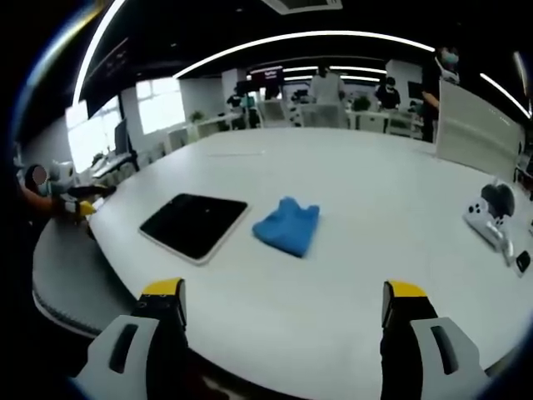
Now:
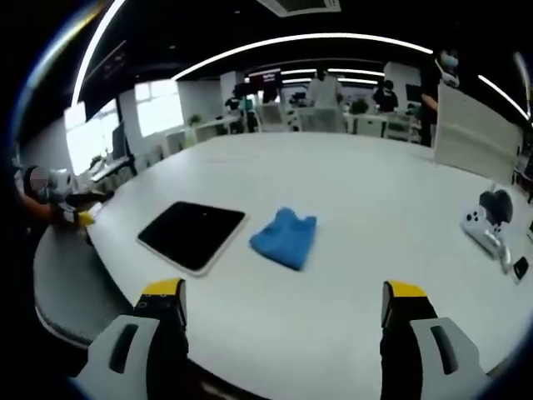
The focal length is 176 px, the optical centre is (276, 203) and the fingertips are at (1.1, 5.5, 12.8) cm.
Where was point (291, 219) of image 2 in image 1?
[294, 208]
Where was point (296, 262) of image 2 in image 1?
[299, 250]
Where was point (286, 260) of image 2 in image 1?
[289, 247]
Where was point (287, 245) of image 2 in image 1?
[290, 233]
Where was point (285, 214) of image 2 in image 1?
[288, 203]
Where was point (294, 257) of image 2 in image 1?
[297, 244]
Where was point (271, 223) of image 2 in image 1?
[274, 212]
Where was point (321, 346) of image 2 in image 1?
[323, 337]
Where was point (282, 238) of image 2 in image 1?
[285, 226]
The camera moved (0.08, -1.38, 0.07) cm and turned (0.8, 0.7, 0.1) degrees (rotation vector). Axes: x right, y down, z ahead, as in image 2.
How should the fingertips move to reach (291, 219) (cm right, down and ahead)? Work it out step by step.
Match in image 1: (294, 208)
Lens distortion: small
Corrected for the turn = (294, 208) rotated by (-0.8, -0.7, -0.1) degrees = (292, 210)
Shift in y = 210 − 219 = -9 px, too small to triangulate
Depth ≈ 29.8 cm
Right of the camera = (x − centre x) × depth / focal length = (291 − 276) × 29.8 / 176 = 2.5 cm
Down from the camera = (y − centre y) × depth / focal length = (219 − 203) × 29.8 / 176 = 2.7 cm
From the fingertips = (right, down, depth) − fingertips = (2.5, 2.7, 29.8) − (1.1, 5.5, 12.8) = (1.4, -2.8, 17.0) cm
Between the fingers? no
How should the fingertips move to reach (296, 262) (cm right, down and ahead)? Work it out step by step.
Match in image 1: (299, 250)
Lens distortion: small
Corrected for the turn = (299, 250) rotated by (-0.8, -0.7, -0.1) degrees = (297, 253)
Shift in y = 253 − 262 = -9 px, too small to triangulate
Depth ≈ 22.8 cm
Right of the camera ≈ 2.8 cm
Down from the camera ≈ 8.0 cm
From the fingertips = (right, down, depth) − fingertips = (2.8, 8.0, 22.8) − (1.1, 5.5, 12.8) = (1.7, 2.5, 10.0) cm
Between the fingers? no
